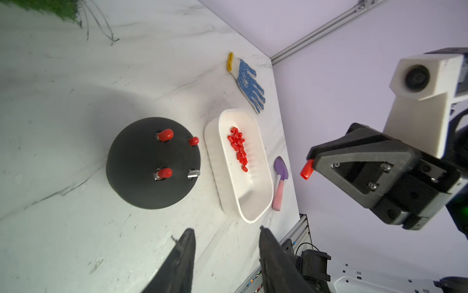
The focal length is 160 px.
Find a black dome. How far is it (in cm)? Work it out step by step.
Position in the image: (136, 165)
Endpoints: (117, 136), (190, 190)
Span in pixels = sqrt((190 - 117)^2 + (190 - 136)^2) = 91 px
Actual span: about 10.8 cm
Depth = focal length * actual span / span in pixels = 160 * 10.8 / 91 = 19.0 cm
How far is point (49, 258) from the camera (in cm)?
18.5
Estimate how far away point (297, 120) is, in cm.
78.6
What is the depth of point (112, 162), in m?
0.187
